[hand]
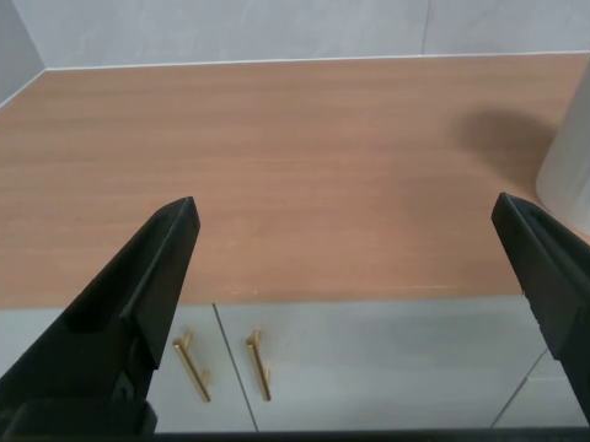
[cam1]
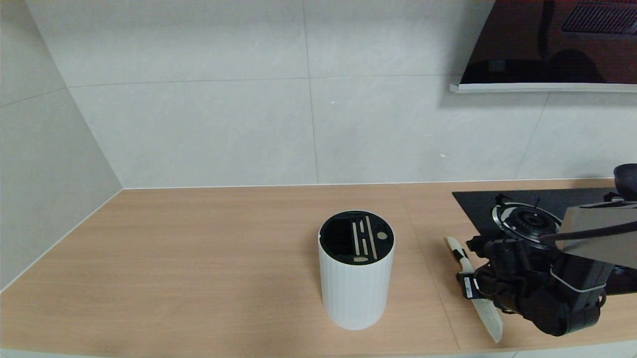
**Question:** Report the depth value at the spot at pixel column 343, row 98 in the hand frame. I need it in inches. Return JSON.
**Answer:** {"answer_in": 28}

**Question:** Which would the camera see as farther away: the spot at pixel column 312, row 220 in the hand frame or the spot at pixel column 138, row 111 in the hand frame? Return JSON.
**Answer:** {"answer": "spot at pixel column 138, row 111 in the hand frame"}

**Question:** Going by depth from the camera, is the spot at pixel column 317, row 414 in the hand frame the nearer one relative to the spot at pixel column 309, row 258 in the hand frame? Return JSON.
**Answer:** {"answer": false}

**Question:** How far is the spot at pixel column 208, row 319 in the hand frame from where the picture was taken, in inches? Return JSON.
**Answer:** {"answer_in": 17}

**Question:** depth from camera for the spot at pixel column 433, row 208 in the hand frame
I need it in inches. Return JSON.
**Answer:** {"answer_in": 18}

